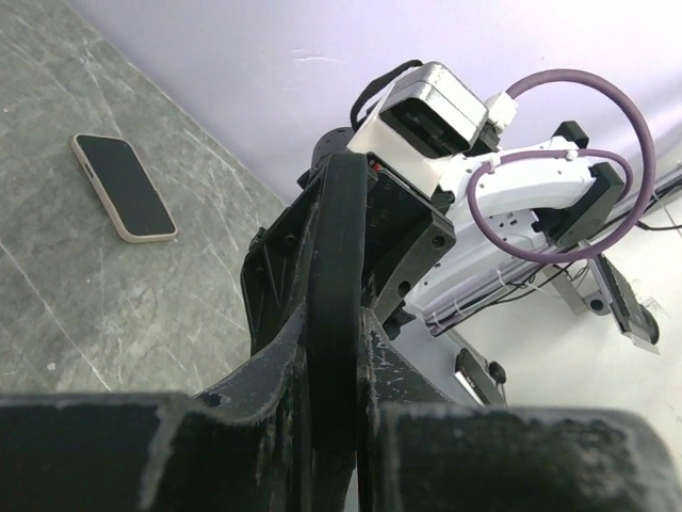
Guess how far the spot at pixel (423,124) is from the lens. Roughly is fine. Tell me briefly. Roughly 23 cm from the viewpoint.
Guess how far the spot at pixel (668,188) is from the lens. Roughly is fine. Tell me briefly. Roughly 74 cm from the viewpoint.
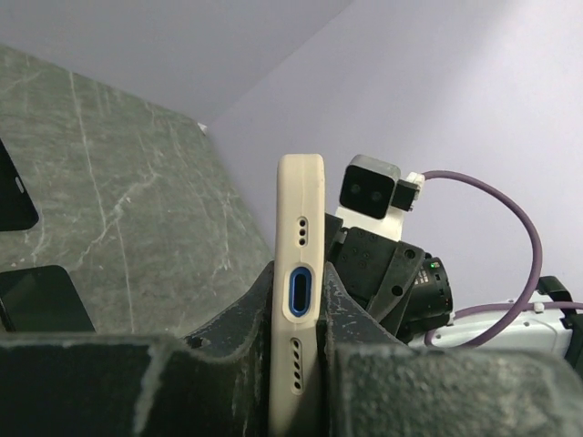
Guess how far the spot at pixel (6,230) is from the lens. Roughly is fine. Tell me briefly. Roughly 41 cm from the viewpoint.
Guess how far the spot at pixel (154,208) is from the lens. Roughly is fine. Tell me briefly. Roughly 63 cm from the viewpoint.
